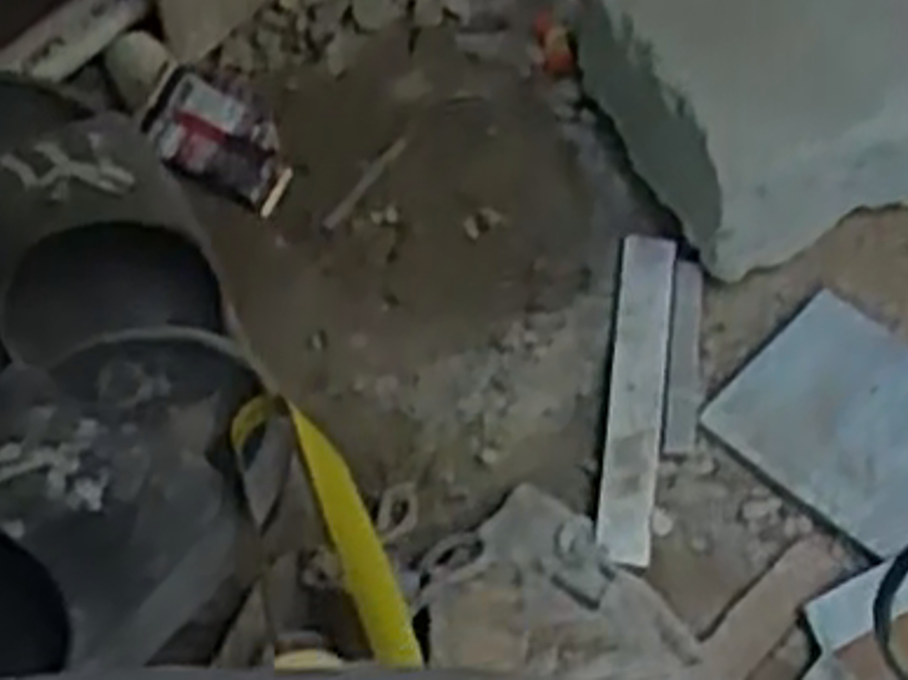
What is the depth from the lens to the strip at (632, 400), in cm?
79.2
